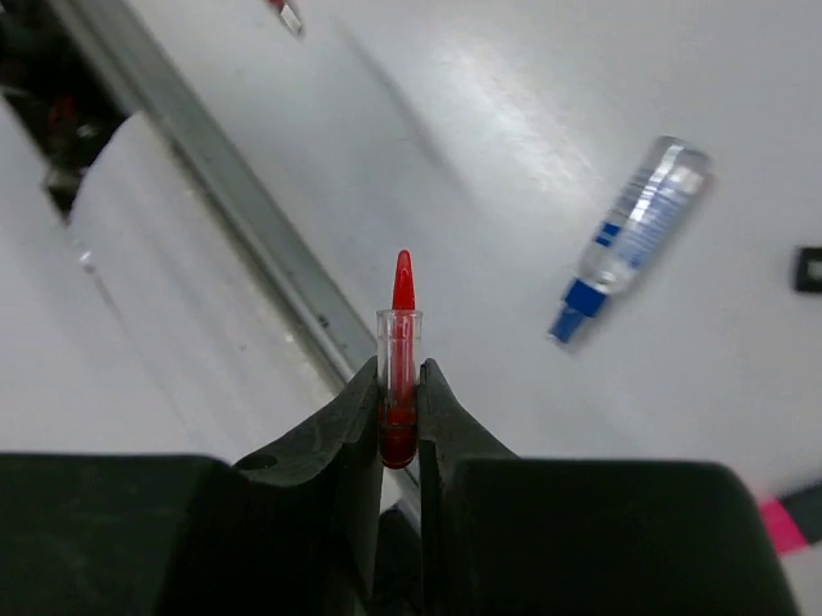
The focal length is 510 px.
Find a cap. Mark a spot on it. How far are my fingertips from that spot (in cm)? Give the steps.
Where the fingertips would meet: pixel (402, 369), depth ≈ 14.9 cm
Cap: pixel (583, 300), depth ≈ 29.3 cm
Forward = object depth − fingertip depth = 29.3 − 14.9 = 14.4 cm
Right of the fingertips ≈ 10.0 cm
Down from the fingertips ≈ -2.1 cm
Straight-line distance = √(forward² + right² + down²) = √(14.4² + 10.0² + (-2.1)²) = 17.7 cm
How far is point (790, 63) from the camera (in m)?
0.267
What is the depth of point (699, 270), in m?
0.287
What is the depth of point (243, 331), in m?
0.410
